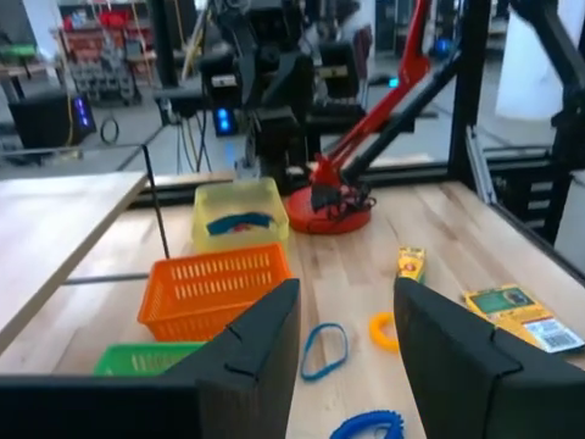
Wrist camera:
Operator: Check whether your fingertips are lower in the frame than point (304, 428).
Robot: No
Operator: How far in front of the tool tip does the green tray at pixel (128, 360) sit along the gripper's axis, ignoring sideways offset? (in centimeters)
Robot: ~18.2 centimeters
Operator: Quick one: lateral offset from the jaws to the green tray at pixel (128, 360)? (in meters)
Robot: Left by 0.172 meters
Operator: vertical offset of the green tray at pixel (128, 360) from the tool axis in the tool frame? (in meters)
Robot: Down by 0.172 meters
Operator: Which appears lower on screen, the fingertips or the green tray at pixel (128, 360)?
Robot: The green tray at pixel (128, 360)
